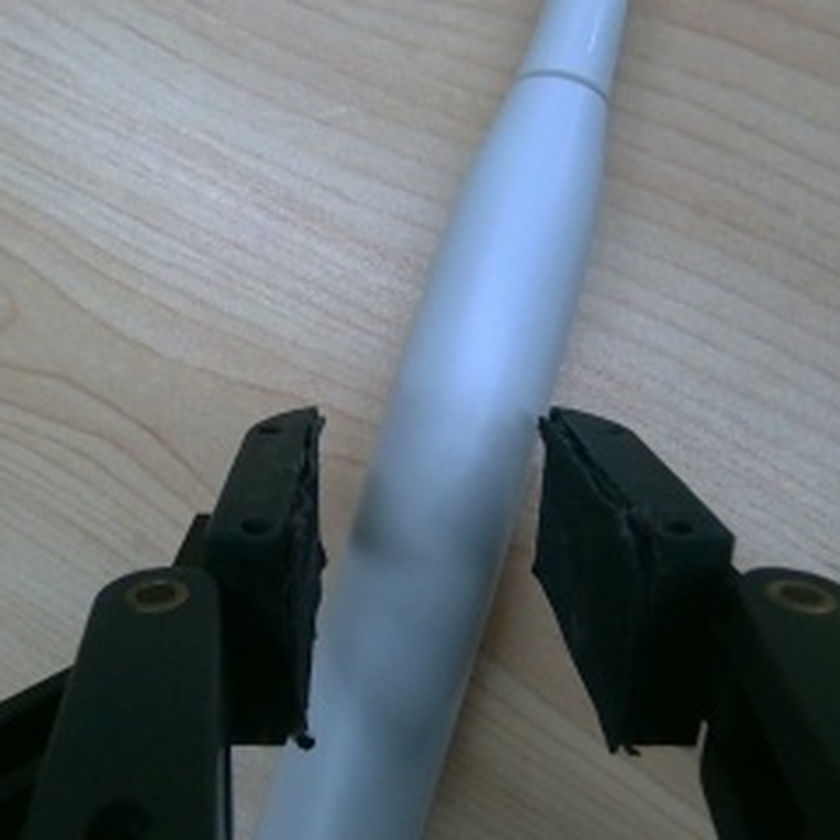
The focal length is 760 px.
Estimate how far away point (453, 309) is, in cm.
9.7
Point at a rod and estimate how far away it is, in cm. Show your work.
Position in the image: (488, 341)
Edge pixels: (388, 403), (529, 445)
Size in pixels = sqrt((529 - 388)^2 + (445 - 403)^2) = 147 px
True size: about 1.9 cm
Depth = focal length * true size / size in pixels = 760 * 1.9 / 147 = 9.8 cm
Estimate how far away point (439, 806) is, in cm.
13.0
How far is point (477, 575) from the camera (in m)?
0.10
